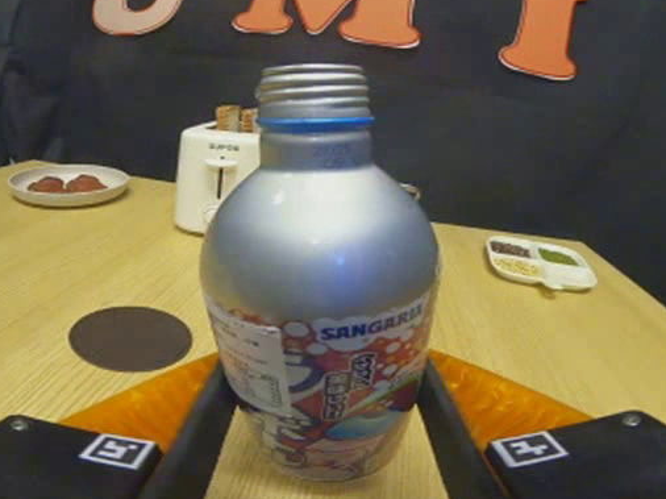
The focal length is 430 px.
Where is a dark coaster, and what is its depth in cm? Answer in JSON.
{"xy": [124, 337], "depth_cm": 31.6}
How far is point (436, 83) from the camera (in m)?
0.75
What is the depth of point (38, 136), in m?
0.86
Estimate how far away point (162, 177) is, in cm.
90.5
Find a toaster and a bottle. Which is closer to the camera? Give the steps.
Toaster: pixel (217, 153), depth ≈ 52.8 cm
Bottle: pixel (317, 267), depth ≈ 9.3 cm
Depths: 9.3 < 52.8
Closer to the camera: bottle
